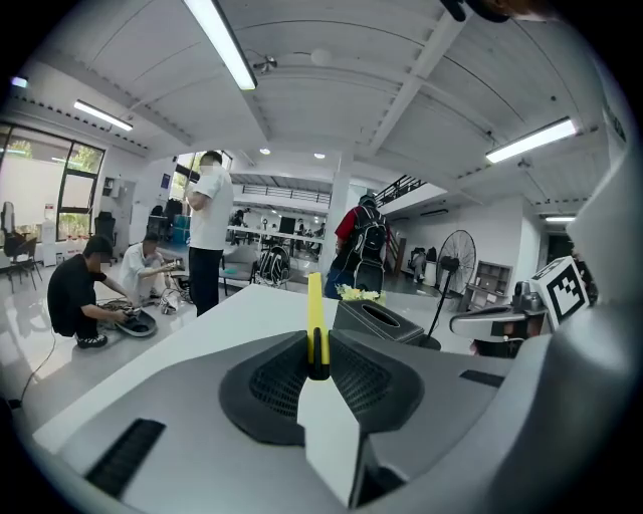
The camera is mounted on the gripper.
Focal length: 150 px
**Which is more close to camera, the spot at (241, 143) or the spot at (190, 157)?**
The spot at (241, 143).

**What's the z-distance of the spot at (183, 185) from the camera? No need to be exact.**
438 cm.

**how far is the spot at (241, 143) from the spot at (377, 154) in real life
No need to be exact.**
261 cm.

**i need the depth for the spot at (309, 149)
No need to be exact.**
238 cm.

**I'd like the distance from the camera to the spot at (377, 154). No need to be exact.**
232 cm.

